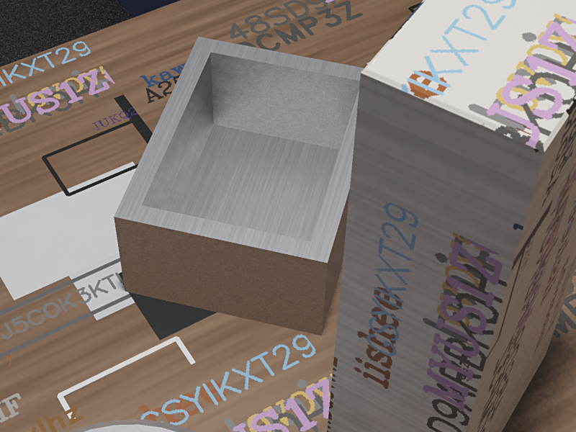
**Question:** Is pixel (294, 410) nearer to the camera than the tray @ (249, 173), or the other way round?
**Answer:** Pixel (294, 410).

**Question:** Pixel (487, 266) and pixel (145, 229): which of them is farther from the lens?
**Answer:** Pixel (145, 229).

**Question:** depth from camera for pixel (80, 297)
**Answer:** 397 mm.

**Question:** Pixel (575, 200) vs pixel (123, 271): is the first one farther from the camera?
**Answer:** No.

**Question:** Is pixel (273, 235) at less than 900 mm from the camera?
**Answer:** Yes.

